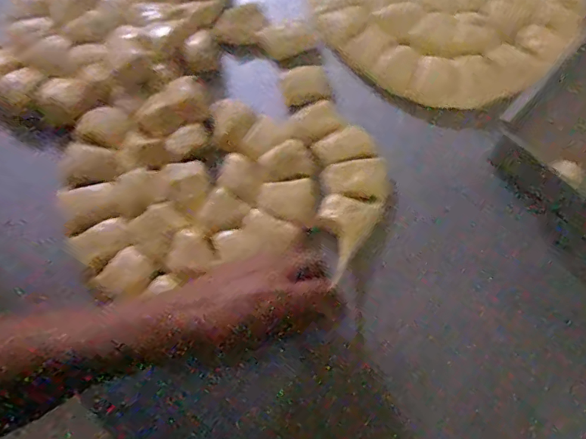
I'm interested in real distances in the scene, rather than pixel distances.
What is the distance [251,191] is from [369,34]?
0.681 ft

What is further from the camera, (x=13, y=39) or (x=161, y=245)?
(x=13, y=39)

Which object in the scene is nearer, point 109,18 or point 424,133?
point 424,133

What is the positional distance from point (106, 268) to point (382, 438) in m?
0.265

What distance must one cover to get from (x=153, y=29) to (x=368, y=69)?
0.217 m

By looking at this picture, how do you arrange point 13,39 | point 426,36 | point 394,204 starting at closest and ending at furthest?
point 394,204 → point 426,36 → point 13,39

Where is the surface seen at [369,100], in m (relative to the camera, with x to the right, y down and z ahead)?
(0.078, -0.120, 0.453)

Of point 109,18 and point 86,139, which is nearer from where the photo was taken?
point 86,139

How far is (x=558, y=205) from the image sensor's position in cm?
37.3

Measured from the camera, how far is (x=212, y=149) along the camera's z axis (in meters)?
0.446

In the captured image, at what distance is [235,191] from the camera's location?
0.424 m

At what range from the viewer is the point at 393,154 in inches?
16.71

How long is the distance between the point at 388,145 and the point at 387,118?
0.101 feet

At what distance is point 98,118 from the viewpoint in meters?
0.473

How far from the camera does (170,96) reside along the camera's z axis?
464 mm

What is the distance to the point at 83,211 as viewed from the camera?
44.5cm

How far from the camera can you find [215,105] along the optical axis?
46.1cm

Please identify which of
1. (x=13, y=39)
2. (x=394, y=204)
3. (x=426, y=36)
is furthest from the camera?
(x=13, y=39)

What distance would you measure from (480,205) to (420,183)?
0.193ft

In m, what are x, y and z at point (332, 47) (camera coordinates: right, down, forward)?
(0.043, -0.179, 0.478)

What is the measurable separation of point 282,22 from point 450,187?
0.814 feet

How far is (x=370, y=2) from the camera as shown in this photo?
482 mm

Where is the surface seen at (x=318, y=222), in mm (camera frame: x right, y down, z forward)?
(24, 2, 409)
